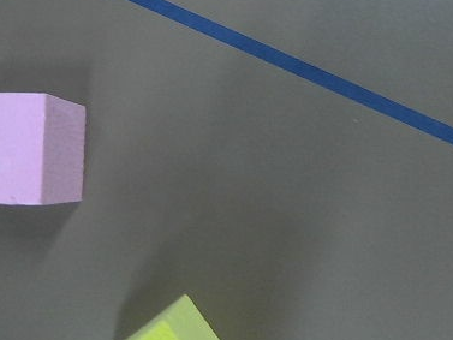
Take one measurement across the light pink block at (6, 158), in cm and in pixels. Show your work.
Physical span ≈ 6.1 cm
Edge pixels: (5, 205), (9, 93)
Span in pixels = √((9 − 5)² + (205 − 93)²) = 112 px
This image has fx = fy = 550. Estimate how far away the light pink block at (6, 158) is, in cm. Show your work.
Distance from the camera = focal length × physical span / span in pixels = 550 × 6.1 / 112 = 30.0 cm
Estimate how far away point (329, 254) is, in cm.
35.0
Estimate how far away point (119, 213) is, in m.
0.356
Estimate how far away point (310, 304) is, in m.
0.347
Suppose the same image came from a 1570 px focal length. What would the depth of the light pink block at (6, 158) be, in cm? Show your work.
Distance from the camera = focal length × physical span / span in pixels = 1570 × 6.1 / 112 = 85.5 cm
